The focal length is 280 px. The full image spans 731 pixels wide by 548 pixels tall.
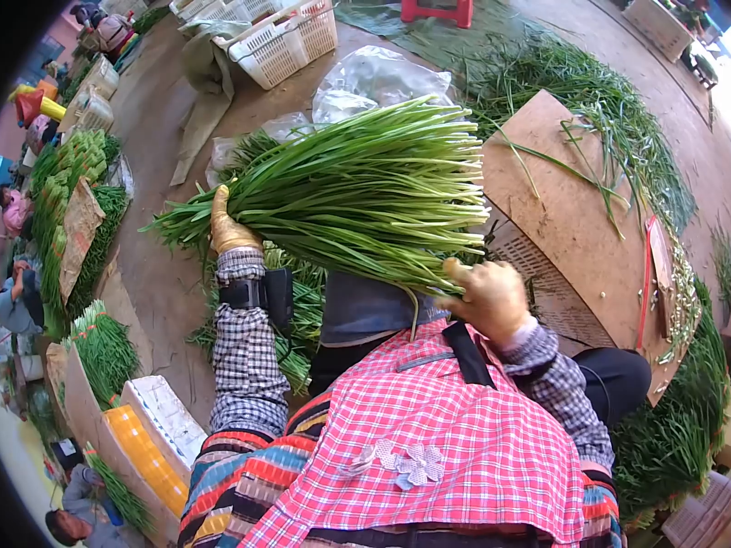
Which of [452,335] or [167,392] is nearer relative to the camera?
[452,335]

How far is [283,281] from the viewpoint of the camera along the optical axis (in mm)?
354

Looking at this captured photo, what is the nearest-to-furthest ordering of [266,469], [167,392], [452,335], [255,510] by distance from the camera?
[255,510] < [266,469] < [452,335] < [167,392]

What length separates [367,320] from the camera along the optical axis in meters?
0.408

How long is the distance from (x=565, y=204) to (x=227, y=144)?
1.104 meters

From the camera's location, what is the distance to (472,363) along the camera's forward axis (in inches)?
11.60

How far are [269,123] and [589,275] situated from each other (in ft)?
3.381

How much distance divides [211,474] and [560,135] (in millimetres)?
755

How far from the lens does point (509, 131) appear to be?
445 millimetres

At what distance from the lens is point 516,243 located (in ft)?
1.779

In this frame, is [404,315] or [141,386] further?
[141,386]

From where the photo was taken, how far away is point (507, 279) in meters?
0.317

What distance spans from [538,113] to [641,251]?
387 millimetres

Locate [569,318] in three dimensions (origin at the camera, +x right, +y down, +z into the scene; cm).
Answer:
(48.8, 10.3, 53.6)

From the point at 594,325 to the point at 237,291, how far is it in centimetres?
68.1

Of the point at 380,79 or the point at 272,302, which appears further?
the point at 380,79

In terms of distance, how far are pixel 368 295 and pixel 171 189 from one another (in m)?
1.143

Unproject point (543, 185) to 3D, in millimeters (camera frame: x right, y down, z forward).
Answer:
(332, -173, 434)

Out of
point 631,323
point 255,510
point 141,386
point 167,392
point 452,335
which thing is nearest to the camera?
point 255,510

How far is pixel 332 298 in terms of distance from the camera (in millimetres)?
434

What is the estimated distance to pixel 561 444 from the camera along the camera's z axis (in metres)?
0.163

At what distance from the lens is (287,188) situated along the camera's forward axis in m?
0.364

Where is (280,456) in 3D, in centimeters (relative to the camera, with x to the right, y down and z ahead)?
(-6.8, 13.7, 17.3)
